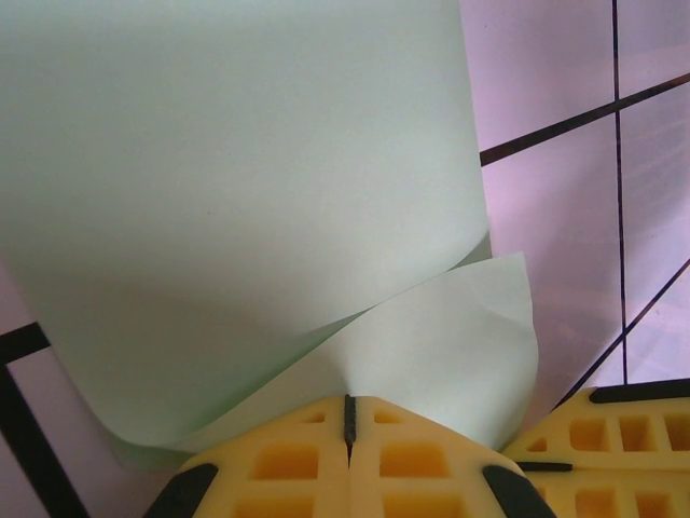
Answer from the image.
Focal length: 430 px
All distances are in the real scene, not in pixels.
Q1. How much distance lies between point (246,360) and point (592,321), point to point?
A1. About 15.0 cm.

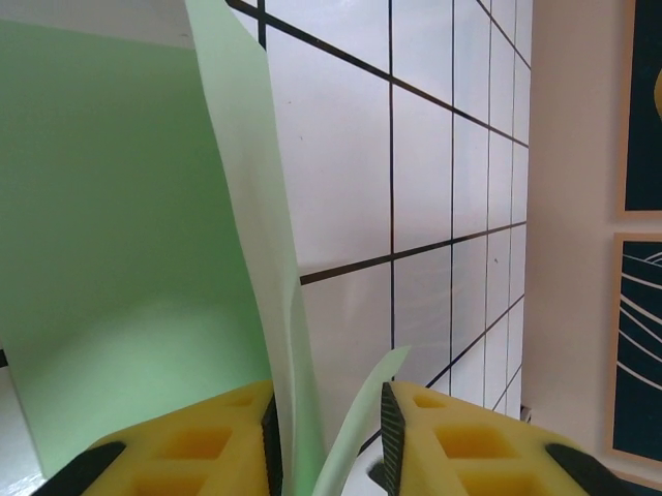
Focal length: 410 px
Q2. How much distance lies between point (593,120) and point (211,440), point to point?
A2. About 66.8 cm.

